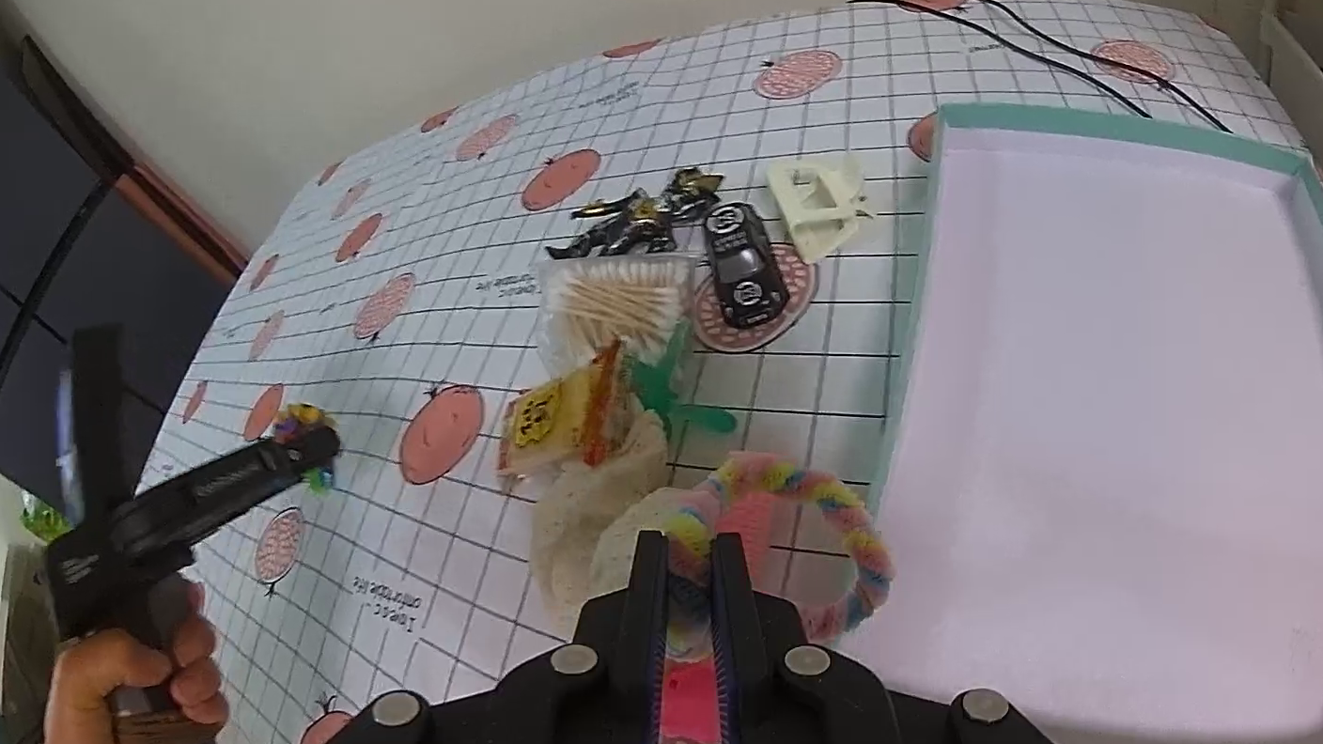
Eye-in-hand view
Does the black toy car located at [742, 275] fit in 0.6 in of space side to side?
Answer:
No
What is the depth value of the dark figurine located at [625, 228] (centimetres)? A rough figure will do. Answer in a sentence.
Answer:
The dark figurine located at [625, 228] lies at roughly 31 cm from the camera.
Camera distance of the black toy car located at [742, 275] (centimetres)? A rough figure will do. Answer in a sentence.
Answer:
In camera coordinates, the black toy car located at [742, 275] has a depth of 26 cm.
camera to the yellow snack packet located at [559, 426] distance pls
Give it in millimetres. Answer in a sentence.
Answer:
The z-distance from the camera to the yellow snack packet located at [559, 426] is 217 mm.
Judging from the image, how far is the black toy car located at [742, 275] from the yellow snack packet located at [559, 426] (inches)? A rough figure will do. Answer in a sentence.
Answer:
The segment joining the black toy car located at [742, 275] and the yellow snack packet located at [559, 426] has a length of 4 in.
